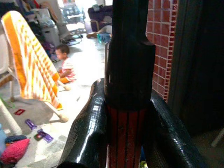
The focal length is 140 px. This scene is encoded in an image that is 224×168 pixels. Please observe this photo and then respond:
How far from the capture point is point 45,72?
1.180 m

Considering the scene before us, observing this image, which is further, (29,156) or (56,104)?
(56,104)

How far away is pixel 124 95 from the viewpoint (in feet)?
0.206

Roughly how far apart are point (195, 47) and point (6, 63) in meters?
1.148

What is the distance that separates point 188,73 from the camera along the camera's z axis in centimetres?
66.3

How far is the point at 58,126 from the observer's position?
1169mm

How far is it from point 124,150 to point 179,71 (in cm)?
64.5

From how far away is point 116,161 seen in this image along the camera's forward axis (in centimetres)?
8.0

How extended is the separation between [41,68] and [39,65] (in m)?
0.028

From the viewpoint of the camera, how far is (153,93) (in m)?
0.077

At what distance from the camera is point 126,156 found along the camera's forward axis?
0.077m

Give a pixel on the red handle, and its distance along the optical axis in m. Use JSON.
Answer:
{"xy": [127, 136], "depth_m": 0.071}

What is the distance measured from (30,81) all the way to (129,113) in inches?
45.25

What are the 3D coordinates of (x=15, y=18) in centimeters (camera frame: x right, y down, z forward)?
(-67.4, -44.6, 97.8)

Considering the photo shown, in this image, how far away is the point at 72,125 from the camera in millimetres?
63

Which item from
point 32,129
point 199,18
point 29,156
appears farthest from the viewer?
point 32,129

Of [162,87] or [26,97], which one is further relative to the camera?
[26,97]

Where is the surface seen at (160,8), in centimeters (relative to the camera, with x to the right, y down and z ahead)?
(18.9, -30.1, 56.1)
